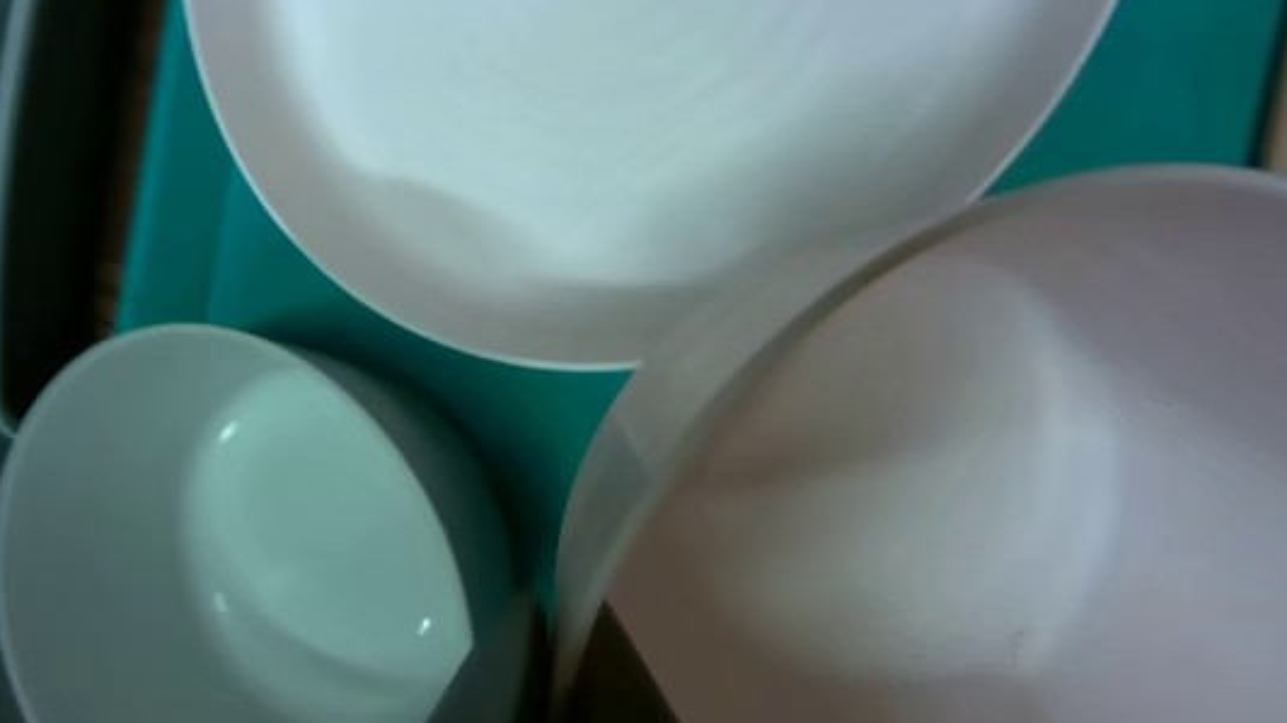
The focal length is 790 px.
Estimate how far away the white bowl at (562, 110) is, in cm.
15.6
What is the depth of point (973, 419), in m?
0.12
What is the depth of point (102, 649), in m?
0.19
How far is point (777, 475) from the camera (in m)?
0.12
